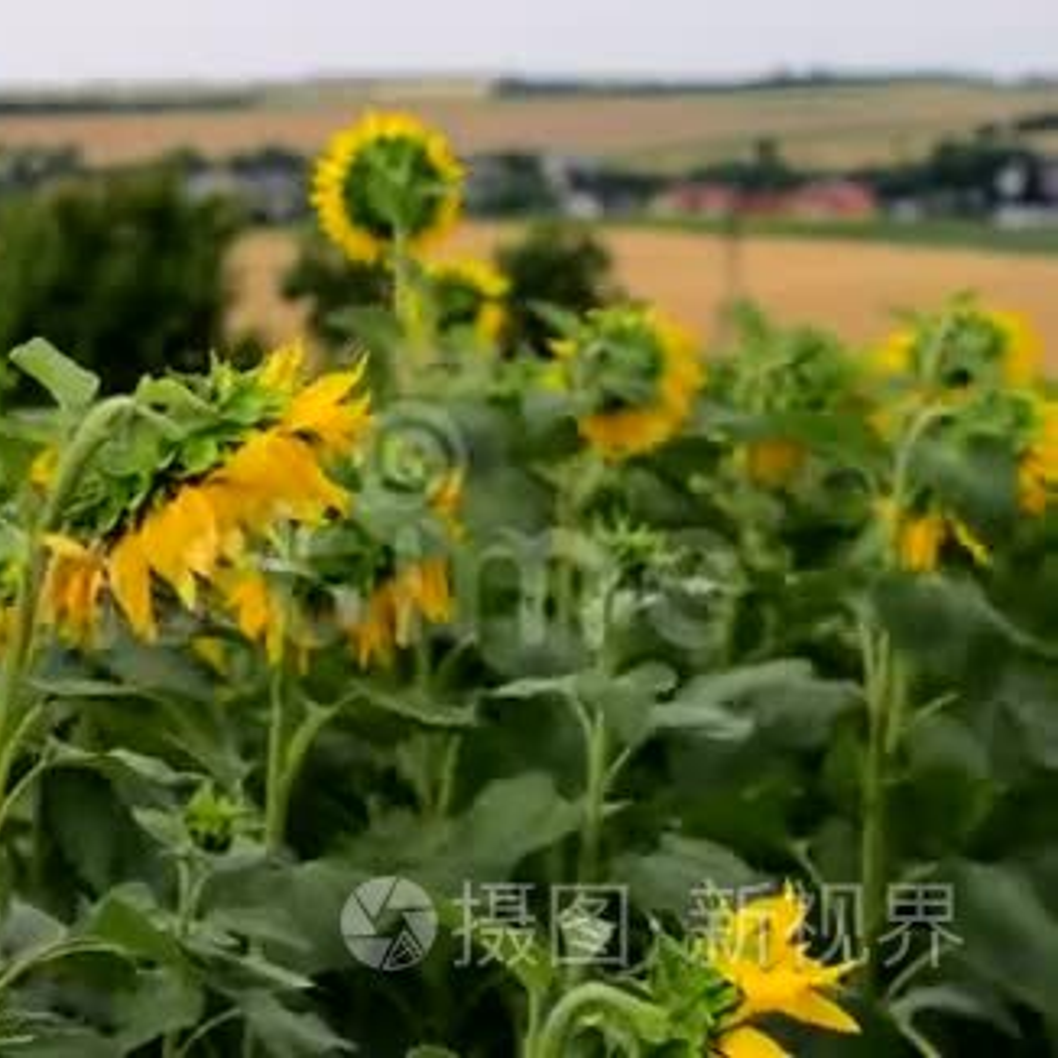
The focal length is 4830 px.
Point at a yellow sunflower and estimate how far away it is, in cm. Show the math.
Pixel: (219, 504)
Edge pixels: (56, 624), (361, 397)
Span in pixels = √((361 − 56)² + (624 − 397)²) = 380 px
Actual span ≈ 26.3 cm
Depth = focal length × actual span / span in pixels = 4830 × 26.3 / 380 = 334.3 cm
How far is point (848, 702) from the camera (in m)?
4.16
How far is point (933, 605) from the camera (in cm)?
410.5
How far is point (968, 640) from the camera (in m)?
4.11
